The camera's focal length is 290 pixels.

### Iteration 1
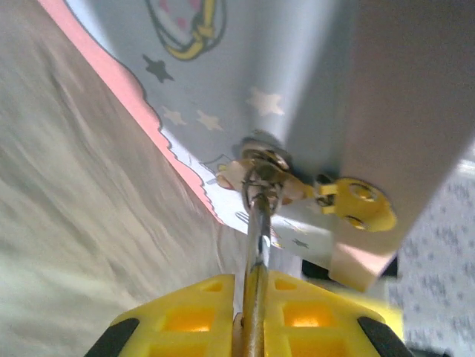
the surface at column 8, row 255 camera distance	6.5cm

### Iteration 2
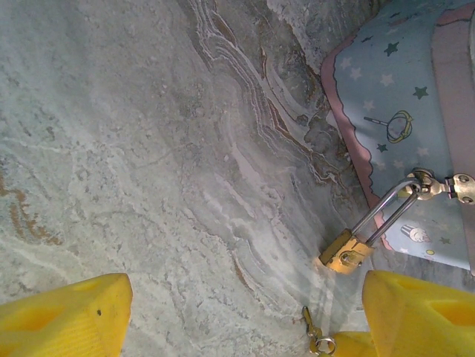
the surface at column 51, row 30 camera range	9.0cm
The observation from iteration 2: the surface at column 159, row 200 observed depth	11.7cm
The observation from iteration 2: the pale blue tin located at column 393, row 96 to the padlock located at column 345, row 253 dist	9.1cm

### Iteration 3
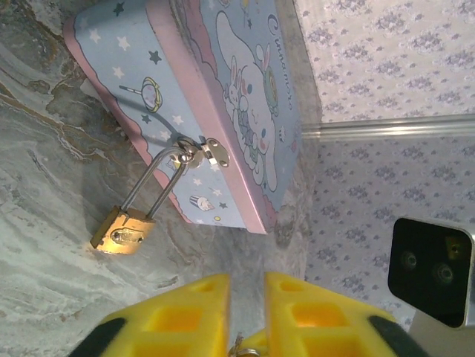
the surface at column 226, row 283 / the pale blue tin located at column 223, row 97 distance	10.2cm
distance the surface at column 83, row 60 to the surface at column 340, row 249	69.5cm
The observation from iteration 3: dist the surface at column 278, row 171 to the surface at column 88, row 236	14.2cm

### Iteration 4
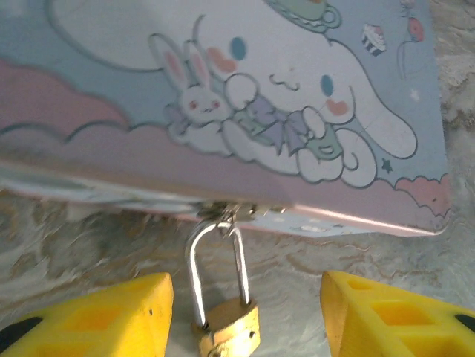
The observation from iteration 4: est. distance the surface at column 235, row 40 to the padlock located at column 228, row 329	10.9cm
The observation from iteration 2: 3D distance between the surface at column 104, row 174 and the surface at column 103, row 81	3.2cm
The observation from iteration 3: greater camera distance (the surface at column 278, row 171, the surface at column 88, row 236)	The surface at column 278, row 171
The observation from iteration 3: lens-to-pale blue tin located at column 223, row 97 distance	15.3cm
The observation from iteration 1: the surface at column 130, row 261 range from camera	10.1cm
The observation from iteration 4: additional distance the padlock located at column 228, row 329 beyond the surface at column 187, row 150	4.7cm
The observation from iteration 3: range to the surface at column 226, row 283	8.1cm
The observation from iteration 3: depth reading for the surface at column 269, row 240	43.1cm
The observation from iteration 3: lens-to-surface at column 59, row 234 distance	15.1cm
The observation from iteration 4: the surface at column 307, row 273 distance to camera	16.9cm
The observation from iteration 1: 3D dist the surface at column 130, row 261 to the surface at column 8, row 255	4.0cm
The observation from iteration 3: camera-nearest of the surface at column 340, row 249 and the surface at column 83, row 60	The surface at column 83, row 60
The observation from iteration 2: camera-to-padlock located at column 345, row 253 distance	17.3cm
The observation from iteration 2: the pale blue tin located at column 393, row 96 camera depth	14.8cm
